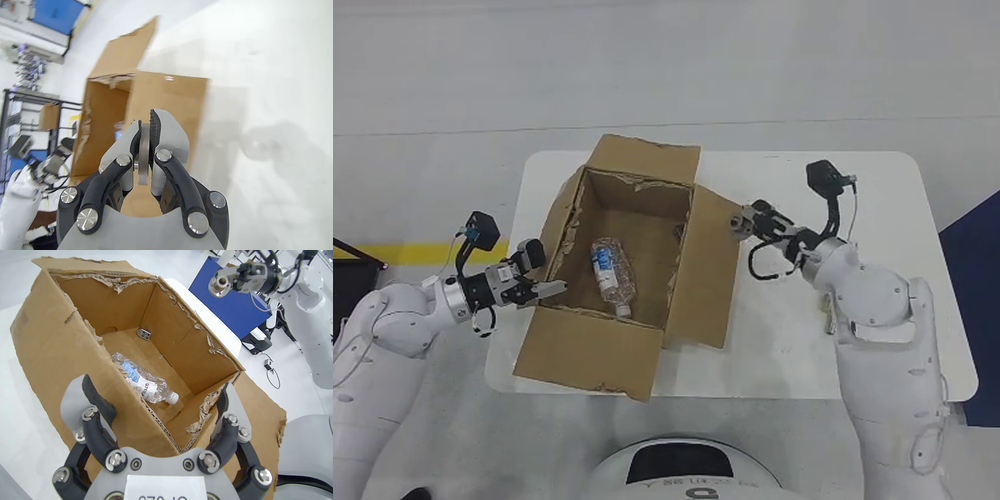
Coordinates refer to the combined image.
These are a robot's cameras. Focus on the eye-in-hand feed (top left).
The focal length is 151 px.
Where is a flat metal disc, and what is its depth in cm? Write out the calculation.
Position in the image: (143, 158)
Edge pixels: (142, 185), (144, 123)
Span in the image = sqrt((144 - 142)^2 + (185 - 123)^2) = 62 px
Real span ≈ 4.5 cm
Distance from the camera = focal length * real span / span in the image = 151 * 4.5 / 62 = 11.0 cm
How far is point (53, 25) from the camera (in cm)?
347.2
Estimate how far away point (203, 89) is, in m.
0.212
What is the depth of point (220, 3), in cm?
32.1
